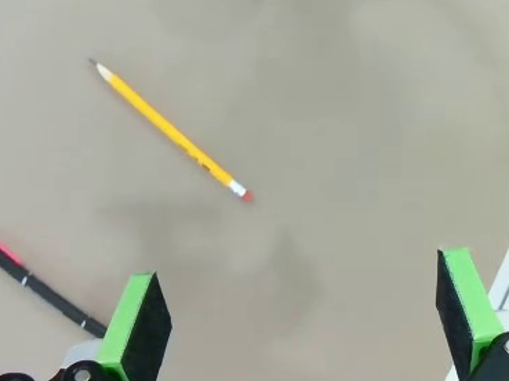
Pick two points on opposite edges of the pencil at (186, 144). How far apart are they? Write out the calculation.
True size ≈ 16.3 cm
Opposite edges: (90, 60), (250, 200)
Size in the image = √((250 − 90)² + (200 − 60)²) = 213 px
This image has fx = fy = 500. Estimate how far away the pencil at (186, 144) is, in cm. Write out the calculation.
Depth = focal length × true size / size in the image = 500 × 16.3 / 213 = 38.3 cm
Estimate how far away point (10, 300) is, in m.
0.314
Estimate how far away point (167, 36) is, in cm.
37.8
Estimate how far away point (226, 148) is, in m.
0.370
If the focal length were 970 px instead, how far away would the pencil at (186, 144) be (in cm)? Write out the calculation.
Depth = focal length × true size / size in the image = 970 × 16.3 / 213 = 74.2 cm
